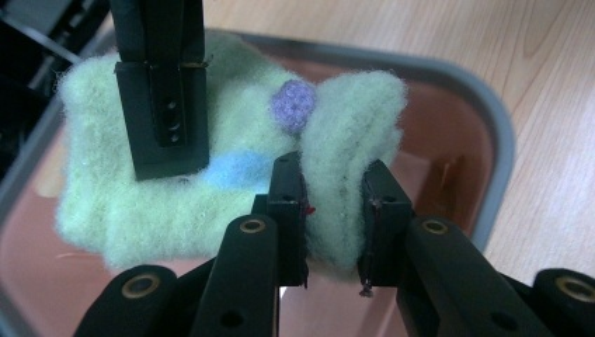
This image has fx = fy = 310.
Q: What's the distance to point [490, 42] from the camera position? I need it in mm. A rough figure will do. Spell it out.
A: One hundred ninety-six millimetres.
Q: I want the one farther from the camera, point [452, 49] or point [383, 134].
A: Point [452, 49].
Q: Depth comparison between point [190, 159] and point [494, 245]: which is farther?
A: Point [494, 245].
